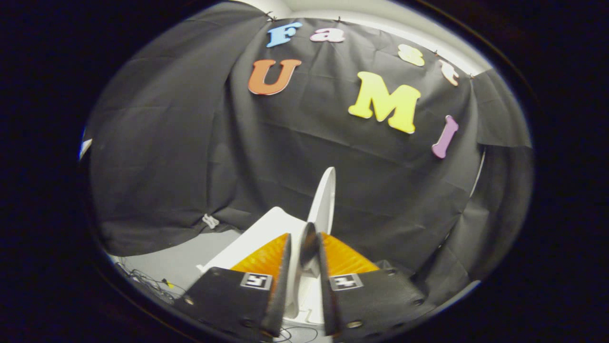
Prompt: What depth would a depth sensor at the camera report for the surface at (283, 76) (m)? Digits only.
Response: 0.801

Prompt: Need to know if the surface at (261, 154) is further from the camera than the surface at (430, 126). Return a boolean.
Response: True

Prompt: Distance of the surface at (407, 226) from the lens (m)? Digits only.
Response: 0.865

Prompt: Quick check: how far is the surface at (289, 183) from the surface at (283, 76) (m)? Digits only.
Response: 0.836

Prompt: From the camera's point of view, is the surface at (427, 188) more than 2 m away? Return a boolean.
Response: False

